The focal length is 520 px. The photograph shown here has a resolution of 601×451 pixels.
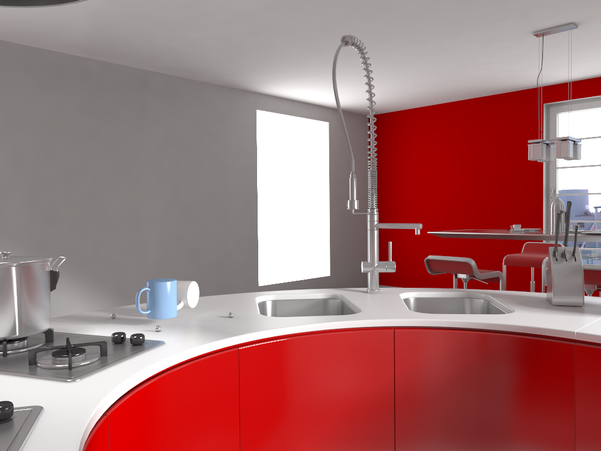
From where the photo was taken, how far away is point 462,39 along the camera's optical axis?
14.1 feet

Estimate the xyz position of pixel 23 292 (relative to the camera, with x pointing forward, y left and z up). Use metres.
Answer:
(1.12, 0.60, -0.14)

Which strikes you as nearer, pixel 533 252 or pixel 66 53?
pixel 66 53

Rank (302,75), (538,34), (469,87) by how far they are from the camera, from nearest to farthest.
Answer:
(538,34) → (302,75) → (469,87)

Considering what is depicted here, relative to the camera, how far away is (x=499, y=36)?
14.0ft

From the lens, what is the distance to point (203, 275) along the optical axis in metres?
5.66

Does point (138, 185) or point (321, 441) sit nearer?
point (321, 441)

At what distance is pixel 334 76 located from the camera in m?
1.76

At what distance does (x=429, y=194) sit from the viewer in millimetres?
7071

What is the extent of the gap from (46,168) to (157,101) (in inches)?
51.6

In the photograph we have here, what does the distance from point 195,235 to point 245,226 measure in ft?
2.31

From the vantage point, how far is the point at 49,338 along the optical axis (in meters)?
1.21

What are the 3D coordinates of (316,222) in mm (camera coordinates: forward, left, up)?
(7321, -219, 45)

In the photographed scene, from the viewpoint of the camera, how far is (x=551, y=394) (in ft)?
4.37

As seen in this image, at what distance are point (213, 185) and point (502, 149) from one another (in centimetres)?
351

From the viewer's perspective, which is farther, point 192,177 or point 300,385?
point 192,177

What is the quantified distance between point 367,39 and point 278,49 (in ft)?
2.55

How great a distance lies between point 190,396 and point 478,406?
0.79 m

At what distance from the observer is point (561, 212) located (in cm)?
404

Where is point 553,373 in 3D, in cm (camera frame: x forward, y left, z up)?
(133, -65, -38)

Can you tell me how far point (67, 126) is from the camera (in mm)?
4604

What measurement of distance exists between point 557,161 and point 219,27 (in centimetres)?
420

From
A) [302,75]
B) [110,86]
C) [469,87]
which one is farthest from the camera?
[469,87]
